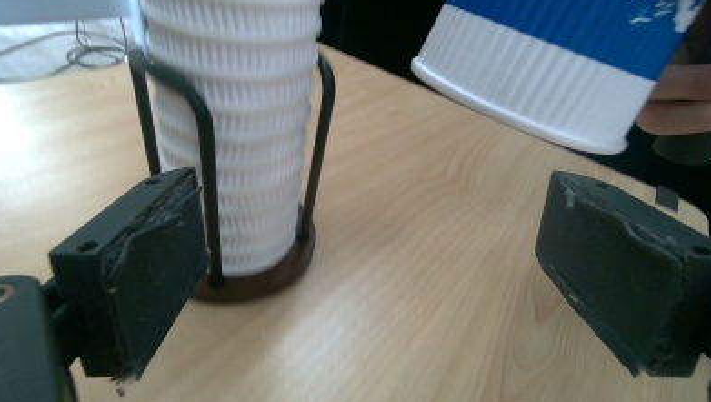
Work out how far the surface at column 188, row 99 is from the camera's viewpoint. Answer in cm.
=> Maybe 15.4 cm.
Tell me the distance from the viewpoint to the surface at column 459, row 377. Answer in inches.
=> It's roughly 8.6 in from the lens.
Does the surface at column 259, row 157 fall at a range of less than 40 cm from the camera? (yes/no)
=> yes
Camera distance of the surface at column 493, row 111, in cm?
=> That's 11.6 cm.
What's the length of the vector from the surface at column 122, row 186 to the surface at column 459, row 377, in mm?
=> Somewhere around 264 mm.
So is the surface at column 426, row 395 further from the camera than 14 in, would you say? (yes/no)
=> no
